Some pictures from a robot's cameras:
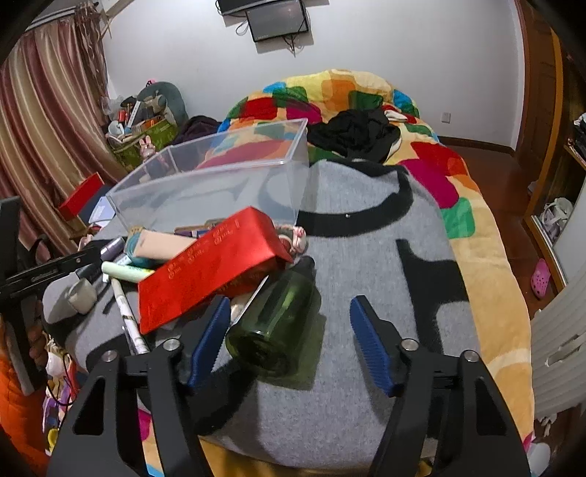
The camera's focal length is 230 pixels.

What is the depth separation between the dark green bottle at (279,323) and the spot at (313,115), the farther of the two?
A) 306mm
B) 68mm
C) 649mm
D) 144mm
C
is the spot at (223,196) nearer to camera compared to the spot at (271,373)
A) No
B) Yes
A
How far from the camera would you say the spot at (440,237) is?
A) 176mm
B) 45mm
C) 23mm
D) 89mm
A
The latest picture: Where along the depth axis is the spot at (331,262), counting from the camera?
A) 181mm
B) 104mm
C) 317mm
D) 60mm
A
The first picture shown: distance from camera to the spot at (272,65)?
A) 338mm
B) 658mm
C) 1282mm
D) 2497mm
C
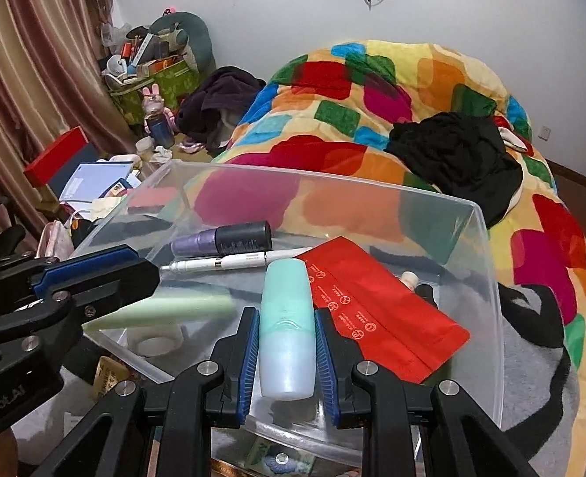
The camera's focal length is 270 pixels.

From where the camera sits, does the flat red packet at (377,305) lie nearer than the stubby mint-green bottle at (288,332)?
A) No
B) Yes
A
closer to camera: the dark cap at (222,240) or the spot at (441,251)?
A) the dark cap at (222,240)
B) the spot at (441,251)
B
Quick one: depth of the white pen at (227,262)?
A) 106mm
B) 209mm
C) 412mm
B
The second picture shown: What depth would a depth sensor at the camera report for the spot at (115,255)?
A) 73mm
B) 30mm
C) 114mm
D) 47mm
C
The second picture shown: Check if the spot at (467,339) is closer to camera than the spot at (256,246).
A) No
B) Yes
B
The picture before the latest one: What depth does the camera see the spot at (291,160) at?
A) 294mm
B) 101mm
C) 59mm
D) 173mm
D
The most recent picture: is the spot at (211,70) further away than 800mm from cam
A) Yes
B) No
A
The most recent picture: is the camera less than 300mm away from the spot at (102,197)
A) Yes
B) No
B
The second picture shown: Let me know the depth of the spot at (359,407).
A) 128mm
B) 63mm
B
